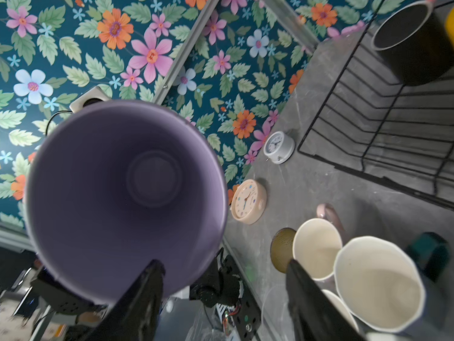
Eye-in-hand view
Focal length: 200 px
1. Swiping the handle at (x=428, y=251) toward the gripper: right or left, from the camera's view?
left
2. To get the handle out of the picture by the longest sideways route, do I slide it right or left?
left
